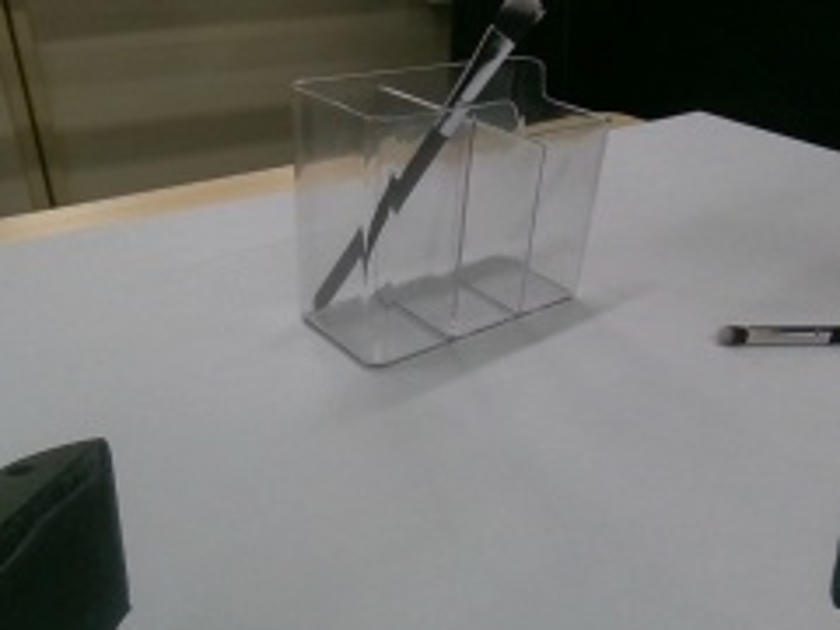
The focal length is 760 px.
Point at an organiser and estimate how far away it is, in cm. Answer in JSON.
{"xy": [442, 264], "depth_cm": 30.2}
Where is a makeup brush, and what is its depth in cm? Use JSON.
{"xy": [491, 57], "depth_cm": 25.9}
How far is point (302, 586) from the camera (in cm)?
21.8
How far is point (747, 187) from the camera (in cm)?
52.0
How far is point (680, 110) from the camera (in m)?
1.316
